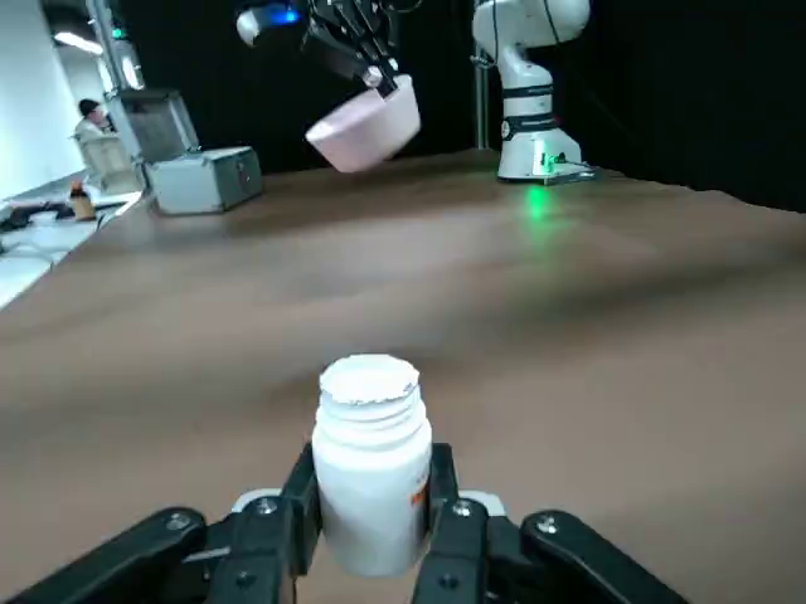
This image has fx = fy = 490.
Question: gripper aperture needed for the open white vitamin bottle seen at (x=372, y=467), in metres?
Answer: 0.030 m

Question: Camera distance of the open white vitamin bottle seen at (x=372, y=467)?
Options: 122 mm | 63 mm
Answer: 122 mm

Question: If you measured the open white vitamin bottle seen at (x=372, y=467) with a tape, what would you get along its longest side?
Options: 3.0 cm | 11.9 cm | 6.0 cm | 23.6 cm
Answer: 6.0 cm

